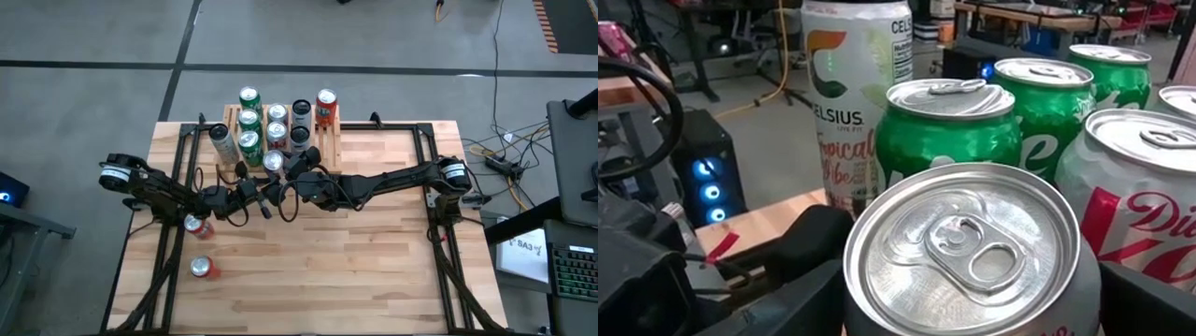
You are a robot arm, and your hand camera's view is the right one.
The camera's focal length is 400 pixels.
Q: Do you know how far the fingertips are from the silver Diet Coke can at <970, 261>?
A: 21 millimeters
